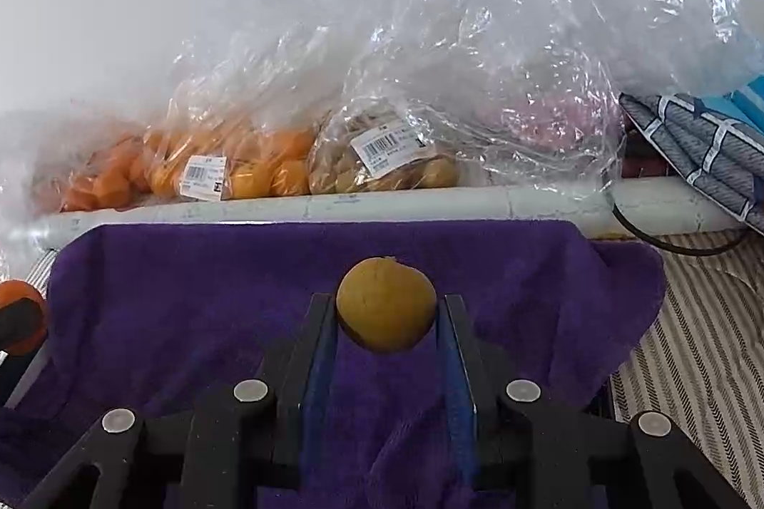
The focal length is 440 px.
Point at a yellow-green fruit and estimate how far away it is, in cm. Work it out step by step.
Pixel: (387, 304)
Edge pixels: (340, 283), (428, 328)
Apparent size = √((428 - 340)² + (328 - 283)²) = 99 px
True size ≈ 2.6 cm
Depth = focal length · true size / apparent size = 440 · 2.6 / 99 = 11.6 cm
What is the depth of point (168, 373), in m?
0.21
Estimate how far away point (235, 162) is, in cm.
33.0
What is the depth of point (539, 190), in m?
0.24
